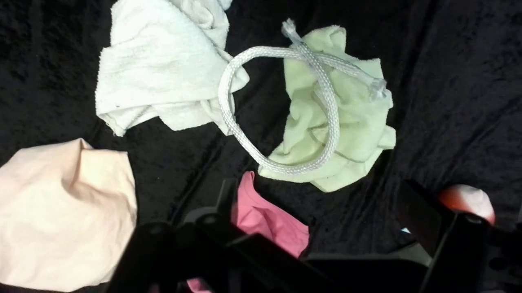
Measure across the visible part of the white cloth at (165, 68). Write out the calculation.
Physical size ≈ 15.8 cm
Endpoints: (99, 68), (224, 68)
Size in the image = 224 − 99 = 125 px
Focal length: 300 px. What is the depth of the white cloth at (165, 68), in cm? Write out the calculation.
Depth = focal length × physical size ÷ size in the image = 300 × 15.8 ÷ 125 = 37.9 cm
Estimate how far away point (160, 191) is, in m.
0.482
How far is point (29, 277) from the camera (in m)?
0.466
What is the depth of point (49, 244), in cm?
44.6
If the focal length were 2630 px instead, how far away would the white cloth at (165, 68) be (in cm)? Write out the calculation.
Depth = focal length × physical size ÷ size in the image = 2630 × 15.8 ÷ 125 = 332.4 cm
